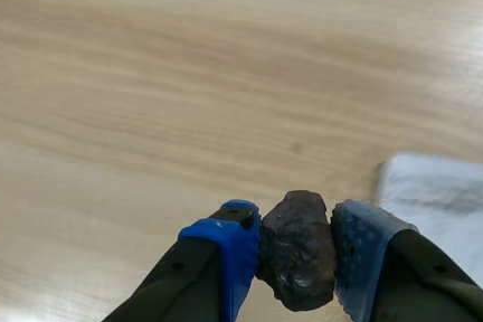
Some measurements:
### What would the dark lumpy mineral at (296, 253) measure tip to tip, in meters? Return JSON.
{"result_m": 0.036}

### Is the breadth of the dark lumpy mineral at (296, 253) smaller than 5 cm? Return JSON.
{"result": true}

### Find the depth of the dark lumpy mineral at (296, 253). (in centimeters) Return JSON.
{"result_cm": 12.7}

